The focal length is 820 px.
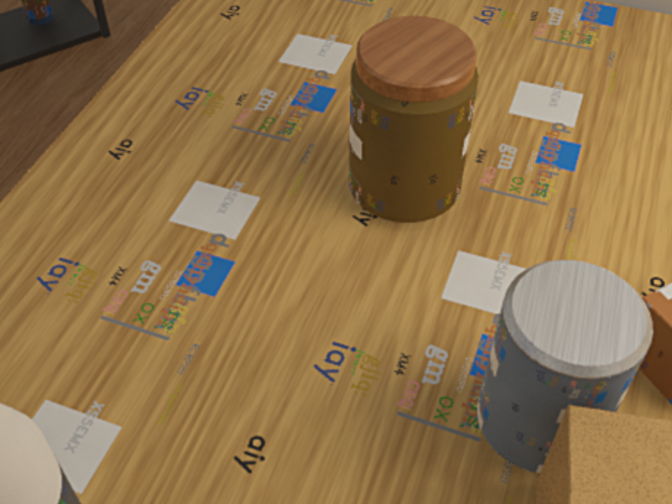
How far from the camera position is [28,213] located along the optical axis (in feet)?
2.01

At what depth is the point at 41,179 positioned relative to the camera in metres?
0.64

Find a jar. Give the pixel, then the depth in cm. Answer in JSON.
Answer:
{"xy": [410, 117], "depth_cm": 52.4}

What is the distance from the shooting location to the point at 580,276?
1.409ft

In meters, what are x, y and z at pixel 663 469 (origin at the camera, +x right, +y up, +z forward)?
(0.152, -0.101, 0.383)

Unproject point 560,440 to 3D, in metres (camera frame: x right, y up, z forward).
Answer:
(0.113, -0.095, 0.415)

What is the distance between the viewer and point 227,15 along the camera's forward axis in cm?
78.4

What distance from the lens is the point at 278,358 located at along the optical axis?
1.728ft

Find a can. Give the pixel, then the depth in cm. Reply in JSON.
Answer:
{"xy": [558, 355], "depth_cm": 39.7}

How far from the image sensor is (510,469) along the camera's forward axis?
47.7 centimetres

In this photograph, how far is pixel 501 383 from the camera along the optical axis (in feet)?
1.44

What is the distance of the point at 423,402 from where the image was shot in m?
0.51

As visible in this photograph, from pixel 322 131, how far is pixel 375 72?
0.524 feet
